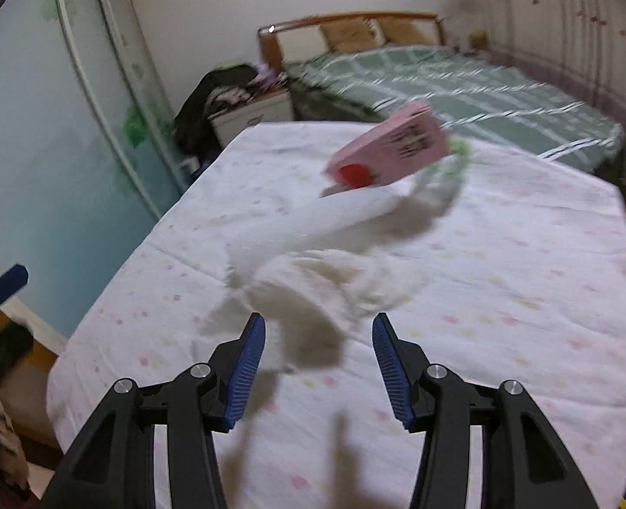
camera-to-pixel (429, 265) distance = 21.5 cm.
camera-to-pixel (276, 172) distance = 35.7 cm.
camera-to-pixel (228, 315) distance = 22.0 cm.
